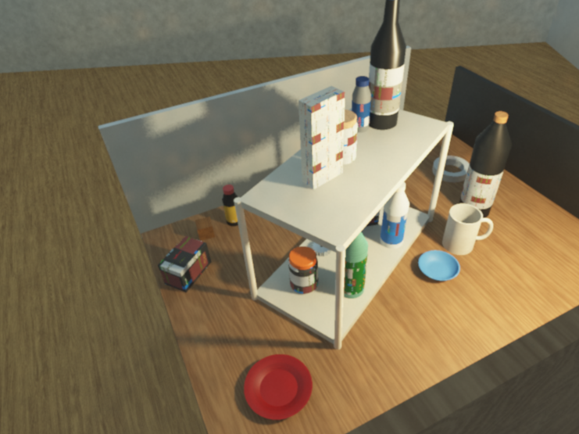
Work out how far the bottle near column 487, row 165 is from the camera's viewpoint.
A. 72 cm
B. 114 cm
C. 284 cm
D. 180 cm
B. 114 cm
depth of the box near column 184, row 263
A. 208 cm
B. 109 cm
B. 109 cm
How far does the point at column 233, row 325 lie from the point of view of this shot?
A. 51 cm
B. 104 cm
B. 104 cm
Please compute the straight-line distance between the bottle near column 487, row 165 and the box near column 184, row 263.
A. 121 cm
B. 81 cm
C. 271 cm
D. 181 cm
B. 81 cm
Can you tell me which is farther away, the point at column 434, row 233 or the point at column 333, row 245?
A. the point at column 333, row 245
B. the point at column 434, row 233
B. the point at column 434, row 233
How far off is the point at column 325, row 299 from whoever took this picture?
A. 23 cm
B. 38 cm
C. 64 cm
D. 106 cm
D. 106 cm
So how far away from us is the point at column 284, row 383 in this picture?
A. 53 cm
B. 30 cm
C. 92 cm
C. 92 cm
